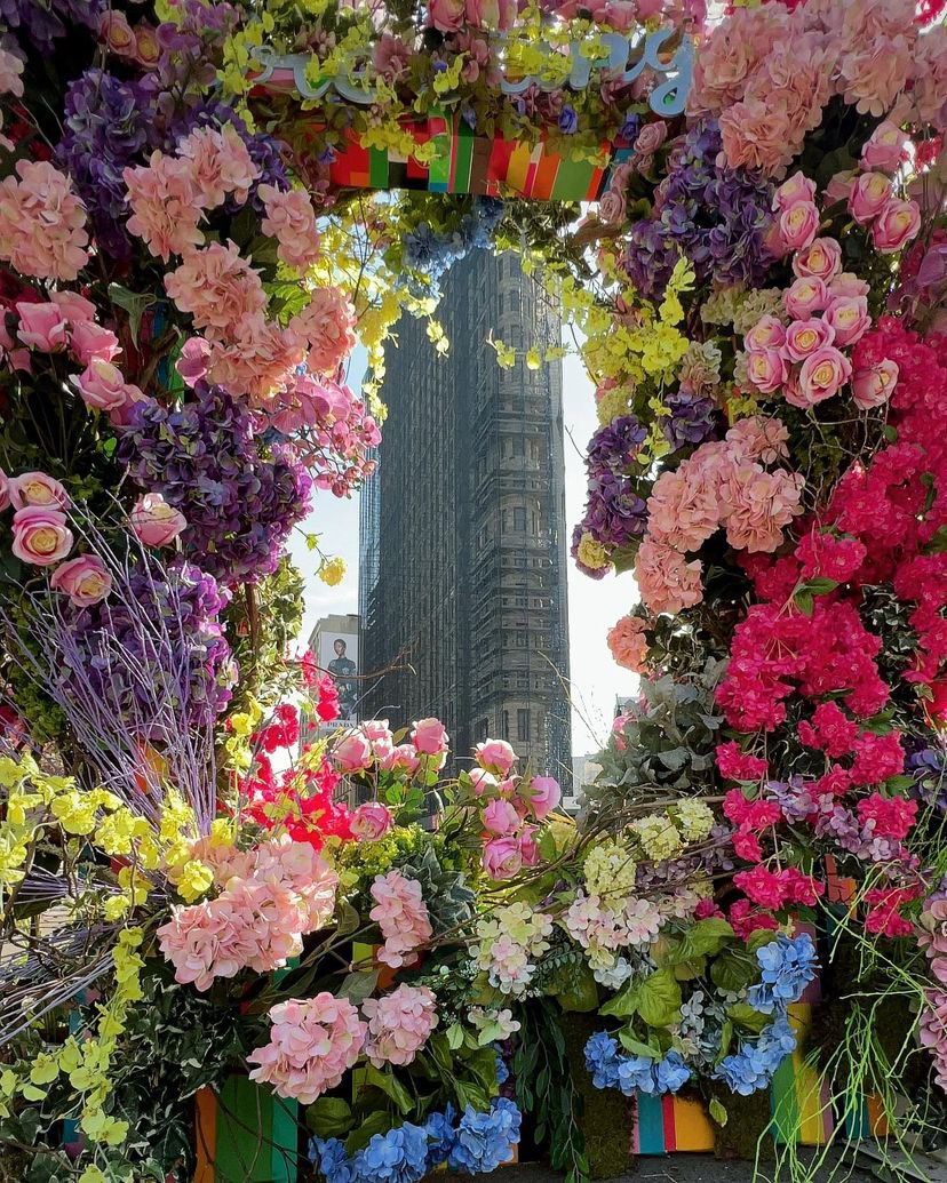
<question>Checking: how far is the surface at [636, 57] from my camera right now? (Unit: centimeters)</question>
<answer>208.2 cm.</answer>
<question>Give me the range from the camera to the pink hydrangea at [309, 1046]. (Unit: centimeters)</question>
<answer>163.7 cm.</answer>
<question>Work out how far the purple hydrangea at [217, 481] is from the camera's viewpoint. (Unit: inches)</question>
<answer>73.8 in.</answer>
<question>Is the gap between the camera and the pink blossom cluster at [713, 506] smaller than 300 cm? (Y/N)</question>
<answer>Y.</answer>
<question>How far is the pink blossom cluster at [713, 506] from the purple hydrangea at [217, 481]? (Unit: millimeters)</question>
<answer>782 mm.</answer>
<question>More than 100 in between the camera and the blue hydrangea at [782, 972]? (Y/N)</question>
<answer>N.</answer>
